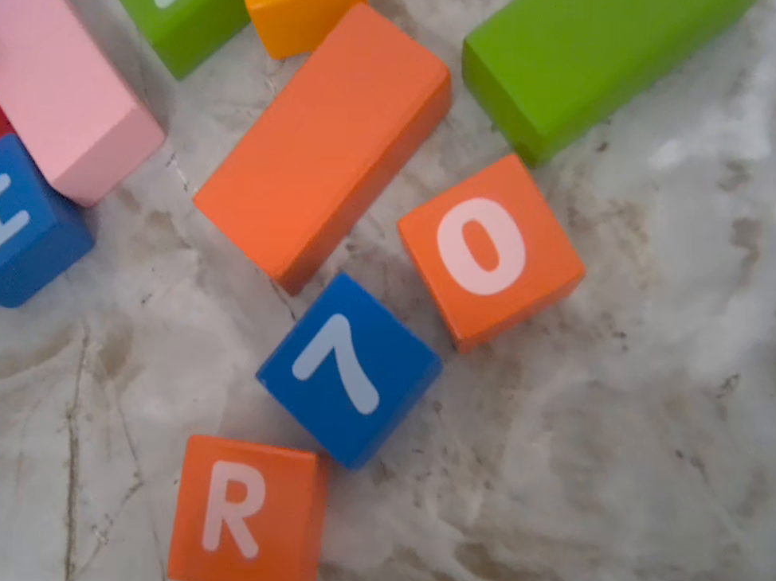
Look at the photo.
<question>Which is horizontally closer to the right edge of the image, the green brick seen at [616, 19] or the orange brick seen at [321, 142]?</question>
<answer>the green brick</answer>
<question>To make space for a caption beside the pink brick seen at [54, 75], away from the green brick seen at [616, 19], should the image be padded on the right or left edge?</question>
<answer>left</answer>
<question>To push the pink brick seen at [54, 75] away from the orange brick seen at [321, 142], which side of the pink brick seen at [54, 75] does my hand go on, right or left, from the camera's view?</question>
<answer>right</answer>
